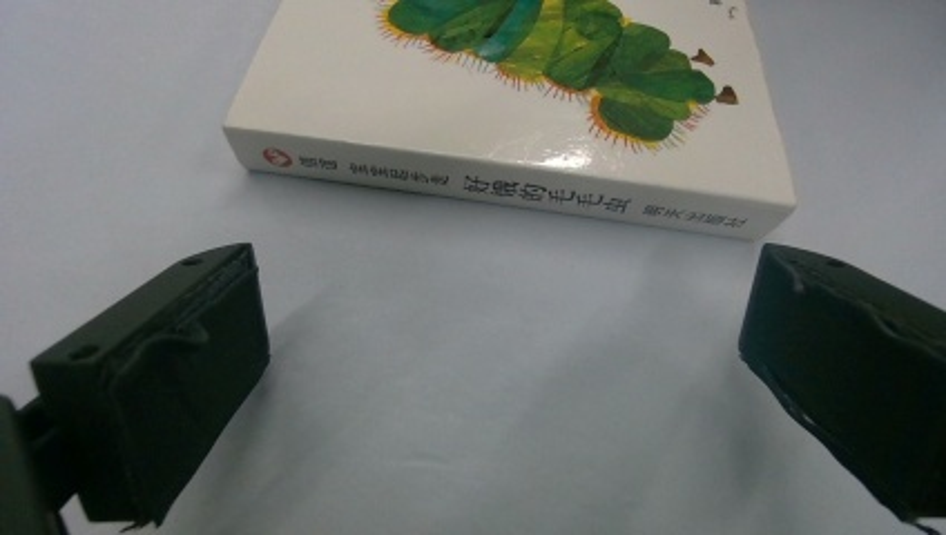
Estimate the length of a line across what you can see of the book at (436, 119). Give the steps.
Real size ≈ 13.9 cm
Edges: (226, 119), (775, 119)
Apparent size = 775 − 226 = 549 px
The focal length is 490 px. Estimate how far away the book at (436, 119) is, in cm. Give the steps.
Distance from the camera = focal length × real size / apparent size = 490 × 13.9 / 549 = 12.4 cm
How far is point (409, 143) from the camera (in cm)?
11.4
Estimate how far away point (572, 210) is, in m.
0.126
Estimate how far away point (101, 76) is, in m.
0.132
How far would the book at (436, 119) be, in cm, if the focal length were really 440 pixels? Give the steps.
Distance from the camera = focal length × real size / apparent size = 440 × 13.9 / 549 = 11.1 cm
